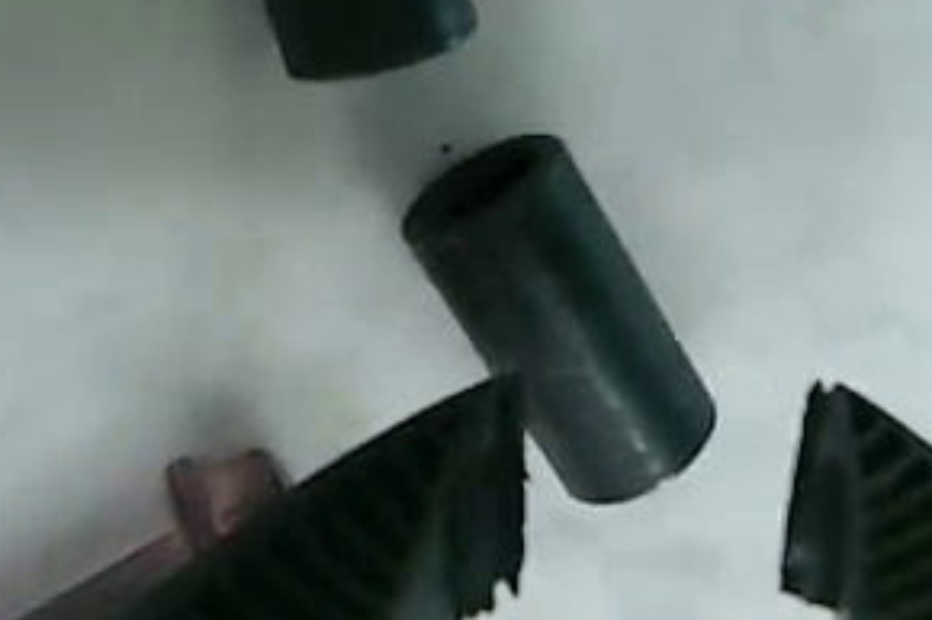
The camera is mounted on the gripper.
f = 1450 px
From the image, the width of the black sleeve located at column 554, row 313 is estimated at 1.8 centimetres.
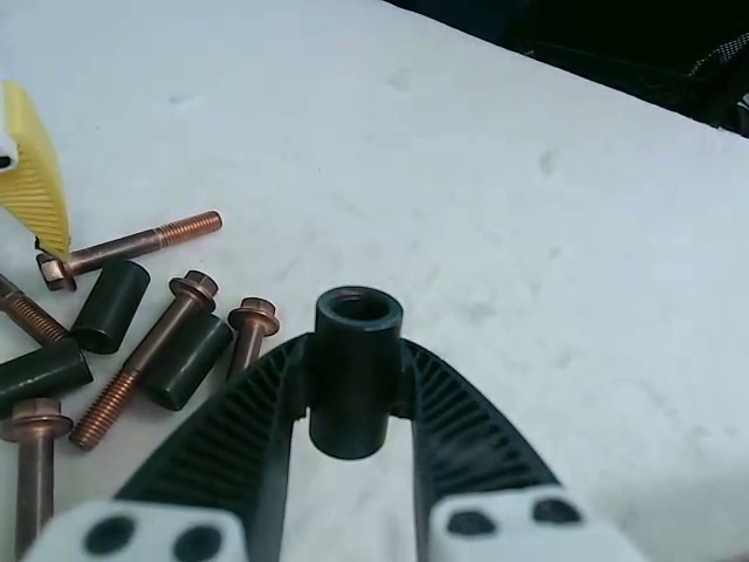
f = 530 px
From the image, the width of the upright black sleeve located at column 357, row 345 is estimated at 2.3 centimetres.
